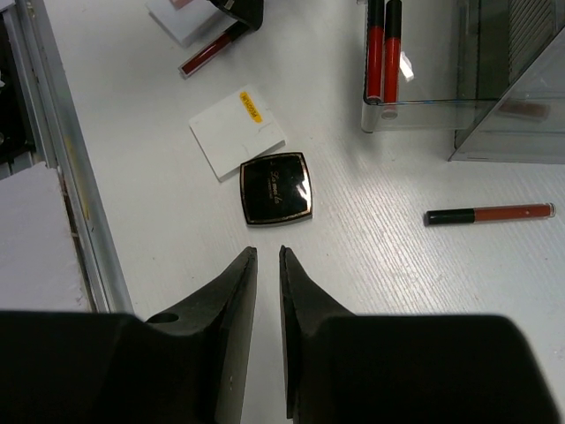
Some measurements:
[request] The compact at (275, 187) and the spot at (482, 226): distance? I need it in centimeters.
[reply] 18.9 centimeters
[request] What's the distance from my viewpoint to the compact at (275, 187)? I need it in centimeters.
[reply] 32.3 centimeters
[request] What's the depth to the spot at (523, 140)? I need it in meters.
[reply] 0.272 meters
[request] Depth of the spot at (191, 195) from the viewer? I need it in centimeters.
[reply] 35.5 centimeters
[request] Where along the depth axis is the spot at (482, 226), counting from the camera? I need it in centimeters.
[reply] 30.6 centimeters
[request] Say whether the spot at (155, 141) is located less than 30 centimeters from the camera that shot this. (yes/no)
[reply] no
